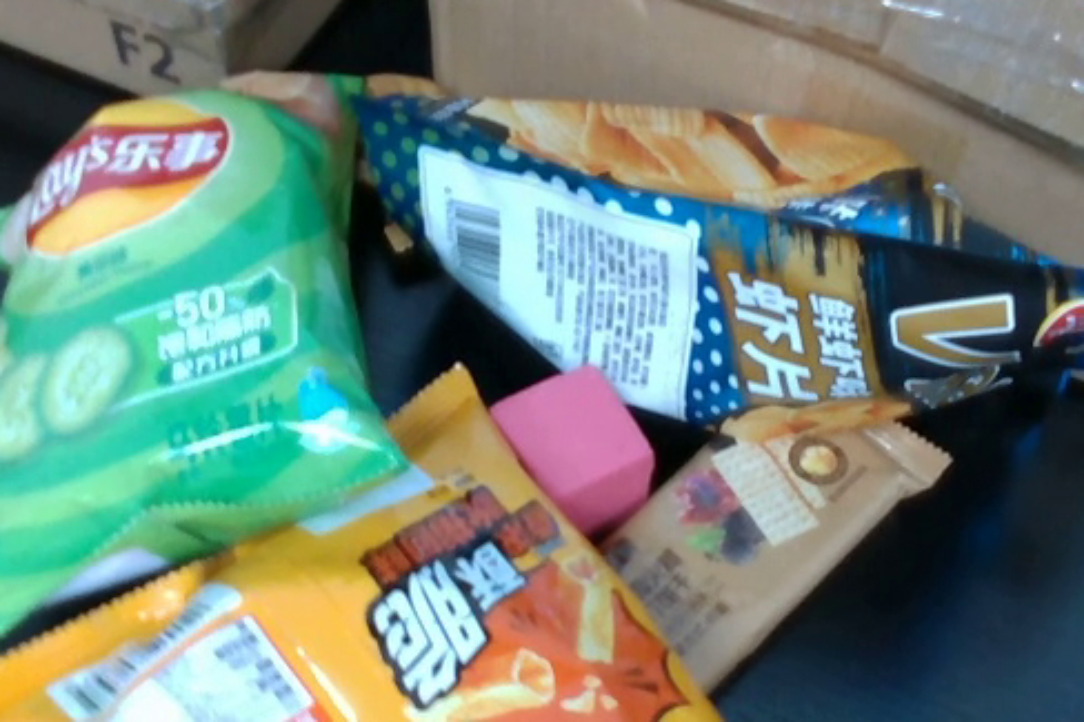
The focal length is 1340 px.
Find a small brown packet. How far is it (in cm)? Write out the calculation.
Location: (738, 536)
Edges: (707, 447), (828, 575)
Size in pixels = √((828 - 707)² + (575 - 447)²) = 176 px
Physical size ≈ 5.4 cm
Distance = focal length × physical size / size in pixels = 1340 × 5.4 / 176 = 41.1 cm
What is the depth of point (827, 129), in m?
0.407
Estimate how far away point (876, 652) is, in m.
0.402
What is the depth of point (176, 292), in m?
0.351
